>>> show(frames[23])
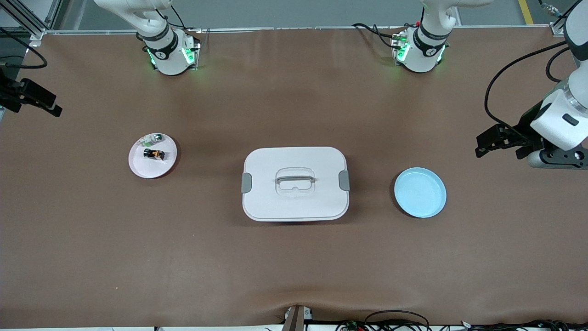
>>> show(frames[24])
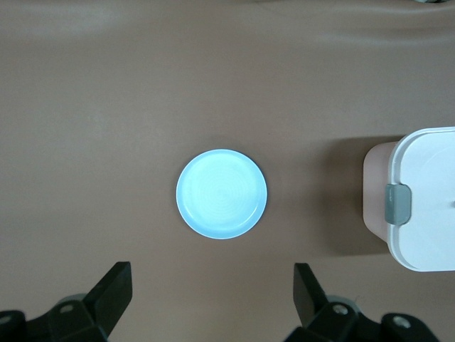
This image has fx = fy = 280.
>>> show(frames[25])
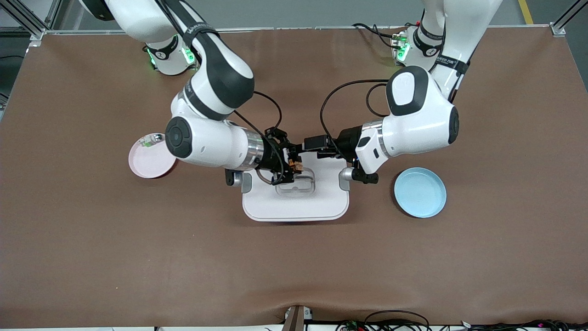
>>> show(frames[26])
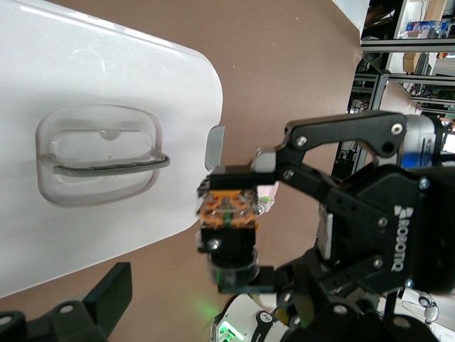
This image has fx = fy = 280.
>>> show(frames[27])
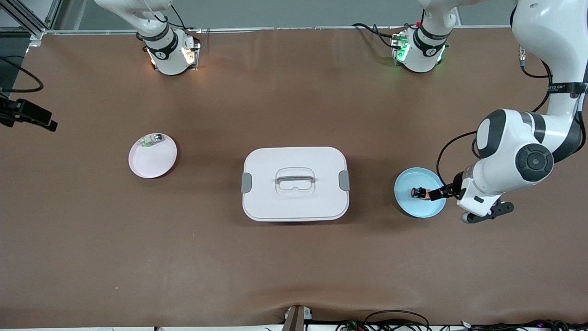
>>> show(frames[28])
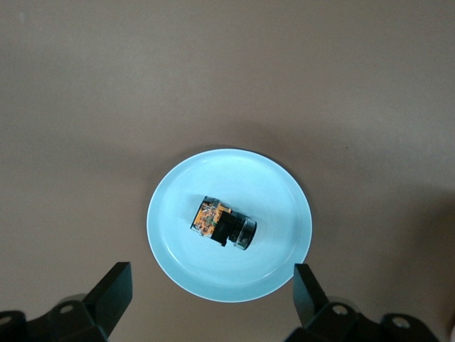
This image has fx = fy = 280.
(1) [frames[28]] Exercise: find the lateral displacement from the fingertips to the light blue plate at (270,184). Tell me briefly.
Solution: Just about 5.5 centimetres right.
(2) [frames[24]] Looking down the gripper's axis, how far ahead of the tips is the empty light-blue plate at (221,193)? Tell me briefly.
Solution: Around 41.3 centimetres forward.
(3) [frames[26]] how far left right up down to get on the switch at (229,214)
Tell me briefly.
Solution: 1.0 centimetres right and 3.7 centimetres up.
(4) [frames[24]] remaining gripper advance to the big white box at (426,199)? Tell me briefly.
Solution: Around 27.6 centimetres forward.
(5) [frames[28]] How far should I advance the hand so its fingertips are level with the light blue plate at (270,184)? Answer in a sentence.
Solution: The light blue plate at (270,184) is 14.7 centimetres ahead.
